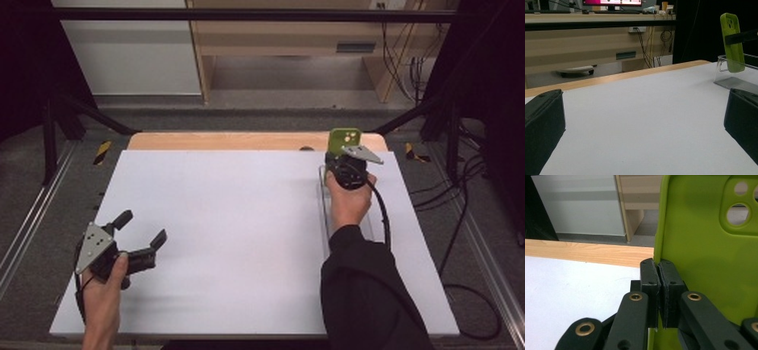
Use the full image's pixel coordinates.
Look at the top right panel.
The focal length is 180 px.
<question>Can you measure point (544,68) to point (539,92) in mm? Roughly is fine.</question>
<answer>1014 mm</answer>
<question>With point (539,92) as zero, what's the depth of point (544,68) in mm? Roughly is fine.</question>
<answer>871 mm</answer>
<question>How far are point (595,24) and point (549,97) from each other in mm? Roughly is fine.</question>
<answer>1093 mm</answer>
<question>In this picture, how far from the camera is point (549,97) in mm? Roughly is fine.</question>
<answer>77 mm</answer>
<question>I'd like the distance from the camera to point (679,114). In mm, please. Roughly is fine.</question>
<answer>339 mm</answer>
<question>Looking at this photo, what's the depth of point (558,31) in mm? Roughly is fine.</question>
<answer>1239 mm</answer>
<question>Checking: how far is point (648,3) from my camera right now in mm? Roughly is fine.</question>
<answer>3485 mm</answer>
